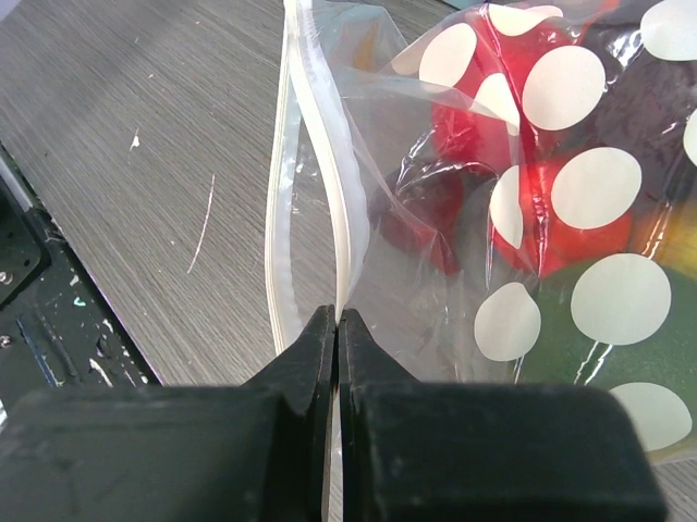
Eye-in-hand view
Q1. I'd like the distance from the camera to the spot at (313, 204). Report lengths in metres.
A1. 0.285m

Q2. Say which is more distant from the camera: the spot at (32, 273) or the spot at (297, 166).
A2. The spot at (32, 273)

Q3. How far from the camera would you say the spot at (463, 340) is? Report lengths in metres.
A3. 0.207m

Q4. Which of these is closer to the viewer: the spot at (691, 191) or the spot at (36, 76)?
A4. The spot at (691, 191)

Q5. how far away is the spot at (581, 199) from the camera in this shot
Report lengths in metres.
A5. 0.148m

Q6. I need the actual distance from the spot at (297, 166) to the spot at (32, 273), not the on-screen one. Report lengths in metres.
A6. 0.244m

